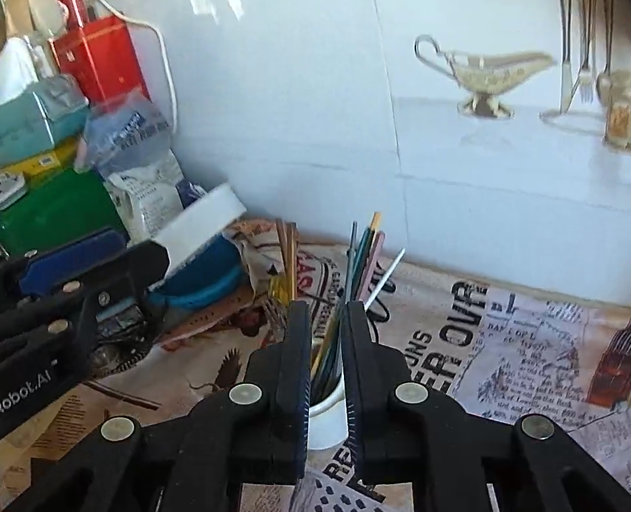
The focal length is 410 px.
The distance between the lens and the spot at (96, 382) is 52.0 cm.
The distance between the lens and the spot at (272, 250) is 60.4 cm.
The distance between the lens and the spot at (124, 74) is 55.4 cm.
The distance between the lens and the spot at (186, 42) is 49.0 cm.
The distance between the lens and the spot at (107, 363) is 49.0 cm.
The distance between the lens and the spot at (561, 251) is 39.1 cm.
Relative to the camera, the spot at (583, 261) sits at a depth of 38.0 cm.
